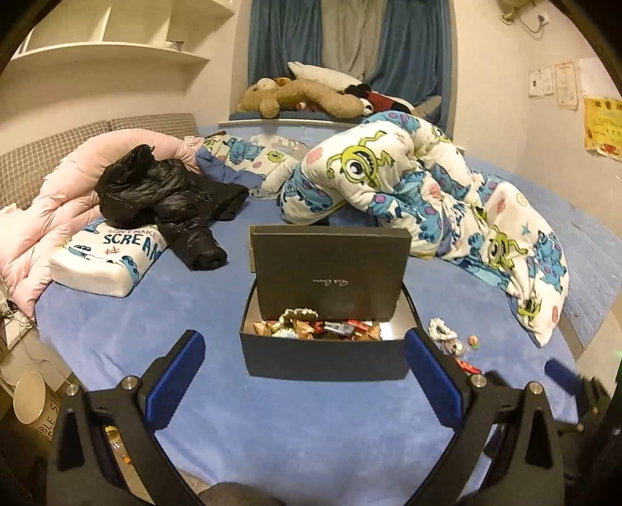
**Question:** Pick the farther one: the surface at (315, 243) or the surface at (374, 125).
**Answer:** surface at (374, 125)

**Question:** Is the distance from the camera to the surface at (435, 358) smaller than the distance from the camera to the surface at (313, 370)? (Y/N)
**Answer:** Y

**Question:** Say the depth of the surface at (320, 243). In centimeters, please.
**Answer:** 44.0

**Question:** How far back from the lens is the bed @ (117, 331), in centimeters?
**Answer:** 43.6

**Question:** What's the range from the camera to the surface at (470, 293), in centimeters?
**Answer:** 63.5

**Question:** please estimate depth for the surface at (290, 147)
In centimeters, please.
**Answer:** 141.4

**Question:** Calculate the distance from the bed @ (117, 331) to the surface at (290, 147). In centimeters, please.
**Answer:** 138.0

